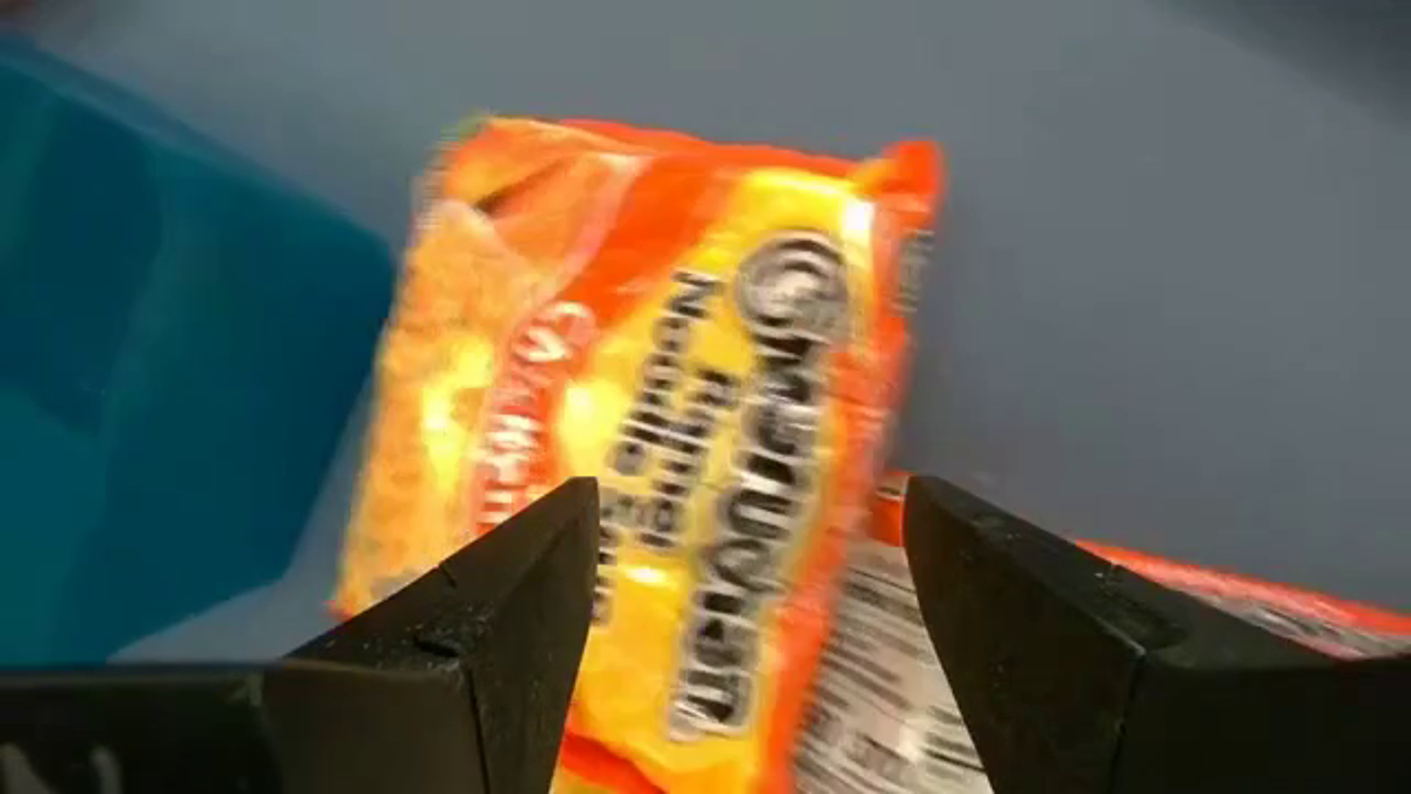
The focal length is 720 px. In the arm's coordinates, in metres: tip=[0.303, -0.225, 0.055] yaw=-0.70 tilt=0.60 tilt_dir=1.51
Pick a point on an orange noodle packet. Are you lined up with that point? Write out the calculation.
Orange noodle packet: pixel (644, 338)
Where the gripper would land if lowered vertically: (792, 509)
Error right in the picture ~ -0.027 m
Error up in the picture ~ 0.030 m
Picture right, in the arm's axes = (cos(yaw), sin(yaw)) = (cos(-0.70), sin(-0.70)) = (0.765, -0.644)
Picture up, in the arm's axes = (-sin(yaw), cos(yaw)) = (0.644, 0.765)
Move = error right * picture right + error up * picture up = -0.027 * (0.765, -0.644) + 0.030 * (0.644, 0.765) = (-0.001, 0.040) m
New position = tip + move = (0.303, -0.225) + (-0.001, 0.040) = (0.302, -0.185) m
Length of the move = sqrt((-0.001)**2 + 0.040**2) = 0.040 m
Lined up (within 0.02 m)? 0.040 >= 0.02, so no
